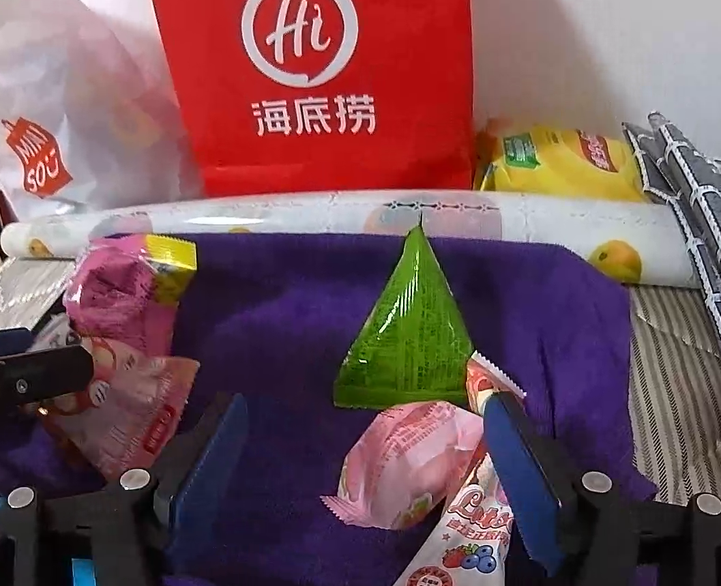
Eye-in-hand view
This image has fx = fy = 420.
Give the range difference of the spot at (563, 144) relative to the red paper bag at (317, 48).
5.6cm
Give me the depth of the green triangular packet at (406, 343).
18.6cm
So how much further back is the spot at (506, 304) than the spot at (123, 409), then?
6.1cm
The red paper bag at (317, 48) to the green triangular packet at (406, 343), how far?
19.6cm
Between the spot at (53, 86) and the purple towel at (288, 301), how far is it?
27.6cm
